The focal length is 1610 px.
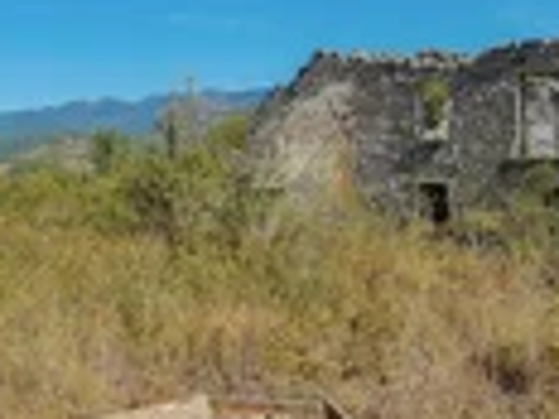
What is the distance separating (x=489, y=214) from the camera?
58.6 ft

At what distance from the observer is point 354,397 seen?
7340 mm

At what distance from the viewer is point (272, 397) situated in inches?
298

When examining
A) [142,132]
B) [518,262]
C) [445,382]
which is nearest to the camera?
[445,382]

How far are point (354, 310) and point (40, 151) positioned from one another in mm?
5834

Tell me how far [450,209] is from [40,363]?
12142 millimetres

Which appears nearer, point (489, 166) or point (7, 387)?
point (7, 387)

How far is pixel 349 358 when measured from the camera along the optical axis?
26.8 ft

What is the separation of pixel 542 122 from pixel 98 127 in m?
6.25

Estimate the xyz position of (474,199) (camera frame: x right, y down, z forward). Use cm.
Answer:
(233, -12, 1910)

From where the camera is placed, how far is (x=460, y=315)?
27.8 feet

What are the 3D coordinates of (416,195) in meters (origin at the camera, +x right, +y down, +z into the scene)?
(1.69, -0.18, 19.74)

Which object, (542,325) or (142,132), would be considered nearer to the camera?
(542,325)

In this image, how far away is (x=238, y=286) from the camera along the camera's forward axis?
33.0 feet

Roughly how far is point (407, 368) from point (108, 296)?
9.66ft

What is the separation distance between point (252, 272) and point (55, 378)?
3.11 metres

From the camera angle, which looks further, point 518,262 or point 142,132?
point 142,132

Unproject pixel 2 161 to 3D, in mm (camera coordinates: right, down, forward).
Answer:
(-2813, -505, 17662)

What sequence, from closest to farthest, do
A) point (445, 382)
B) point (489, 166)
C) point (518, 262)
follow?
point (445, 382), point (518, 262), point (489, 166)

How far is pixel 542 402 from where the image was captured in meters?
6.81

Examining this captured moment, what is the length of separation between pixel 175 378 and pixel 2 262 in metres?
3.79

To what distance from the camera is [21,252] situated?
12.1 metres

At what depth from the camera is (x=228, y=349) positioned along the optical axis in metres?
8.38
